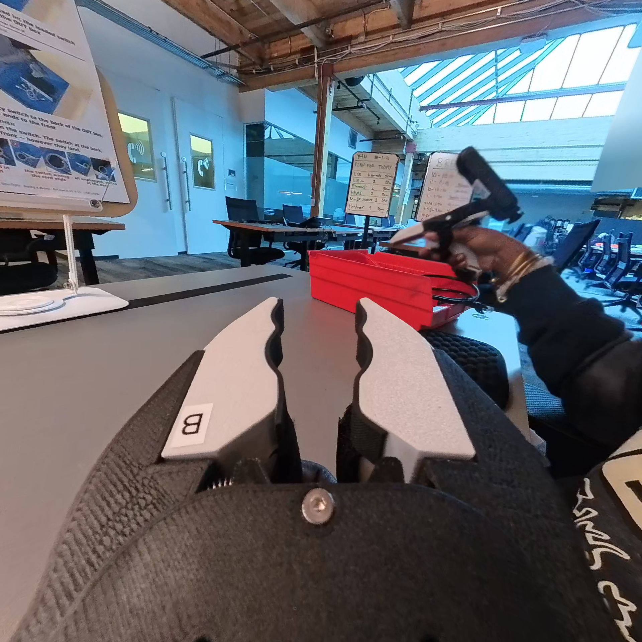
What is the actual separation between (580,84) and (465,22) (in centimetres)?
261.1

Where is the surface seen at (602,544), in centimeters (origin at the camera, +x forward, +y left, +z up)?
(16.4, -17.1, -13.6)

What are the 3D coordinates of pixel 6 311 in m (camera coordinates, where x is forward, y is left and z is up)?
(0.382, 0.446, 0.013)

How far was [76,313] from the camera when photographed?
40.4cm

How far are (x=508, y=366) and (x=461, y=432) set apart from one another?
390 mm

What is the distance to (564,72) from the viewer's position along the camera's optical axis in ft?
13.632

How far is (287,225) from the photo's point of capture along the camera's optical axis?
2914 millimetres

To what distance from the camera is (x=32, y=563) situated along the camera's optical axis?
132 mm

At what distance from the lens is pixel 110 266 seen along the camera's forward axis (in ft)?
11.954

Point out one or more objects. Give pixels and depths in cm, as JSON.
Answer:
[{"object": "white stand", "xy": [52, 305], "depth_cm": 41.6}, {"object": "red bin", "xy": [368, 285], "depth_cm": 47.9}, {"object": "instruction sign", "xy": [52, 104], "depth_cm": 37.9}, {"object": "grey table", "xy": [104, 382], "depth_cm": 26.7}]

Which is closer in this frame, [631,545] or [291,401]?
[631,545]

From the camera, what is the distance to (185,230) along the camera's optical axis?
4823 millimetres

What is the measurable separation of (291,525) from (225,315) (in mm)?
454

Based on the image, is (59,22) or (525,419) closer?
(525,419)

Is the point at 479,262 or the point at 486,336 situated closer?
the point at 479,262

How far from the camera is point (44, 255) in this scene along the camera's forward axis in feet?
5.377

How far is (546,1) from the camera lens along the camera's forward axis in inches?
107.28

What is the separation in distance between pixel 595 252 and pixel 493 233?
6107 mm
